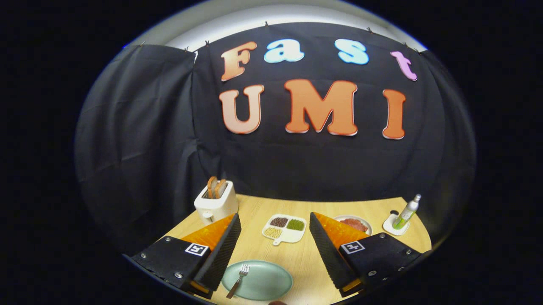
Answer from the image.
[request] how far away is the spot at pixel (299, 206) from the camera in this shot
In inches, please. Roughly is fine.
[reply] 27 in
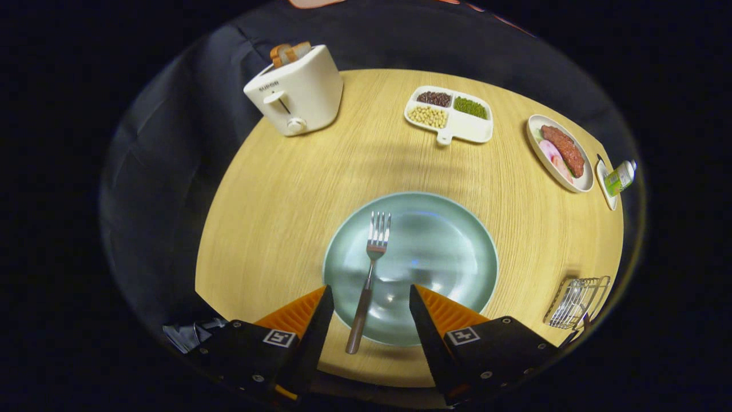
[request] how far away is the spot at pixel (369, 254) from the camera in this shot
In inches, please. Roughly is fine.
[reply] 9 in
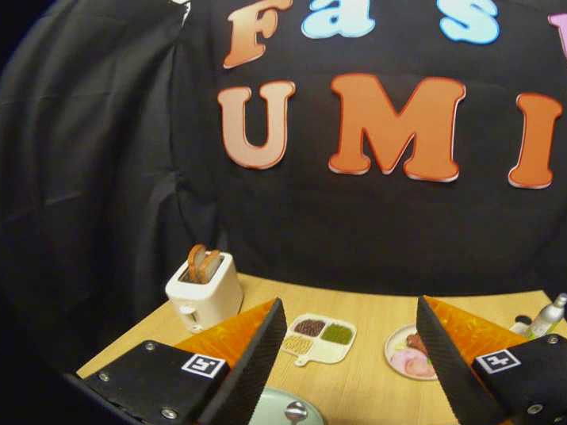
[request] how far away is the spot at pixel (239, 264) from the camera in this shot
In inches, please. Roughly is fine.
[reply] 46 in
